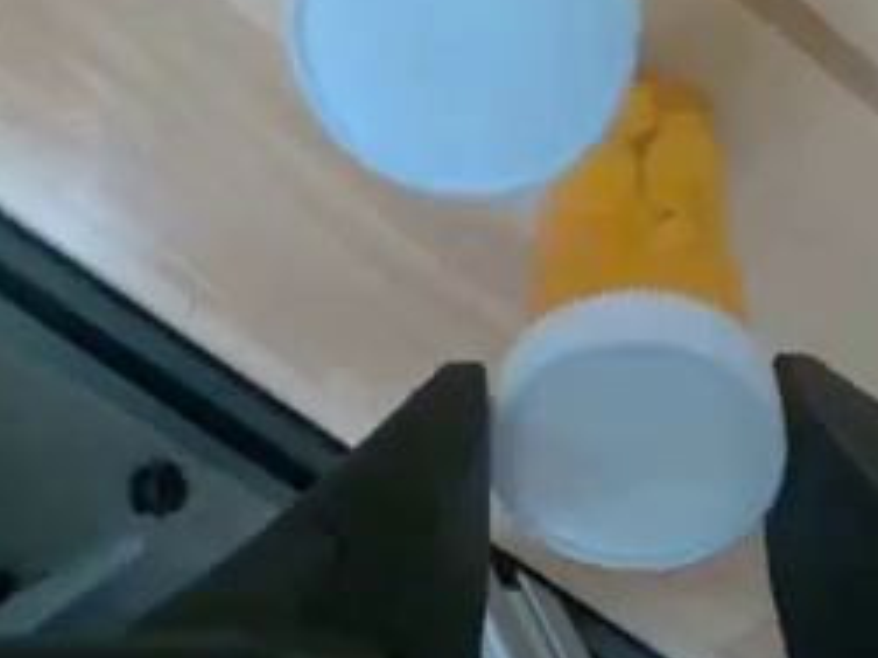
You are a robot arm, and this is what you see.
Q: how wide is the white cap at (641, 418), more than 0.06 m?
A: no
